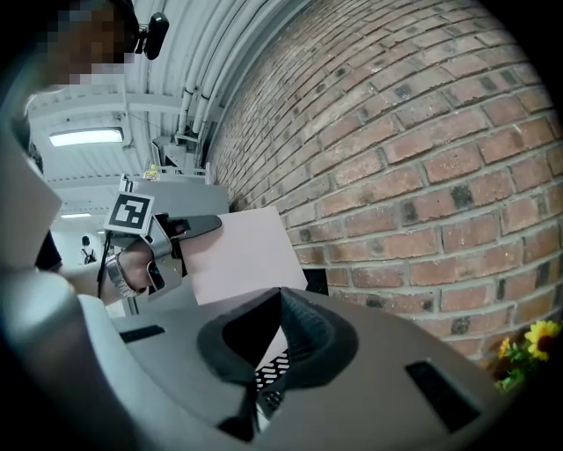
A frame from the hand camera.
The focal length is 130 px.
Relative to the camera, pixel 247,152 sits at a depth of 652 mm.
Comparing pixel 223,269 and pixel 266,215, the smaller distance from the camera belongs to pixel 223,269.
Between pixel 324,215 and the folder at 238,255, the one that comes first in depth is the folder at 238,255.
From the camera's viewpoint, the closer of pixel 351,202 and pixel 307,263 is pixel 351,202.
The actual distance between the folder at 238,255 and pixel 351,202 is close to 261 mm.
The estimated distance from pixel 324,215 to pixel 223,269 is 260 mm.
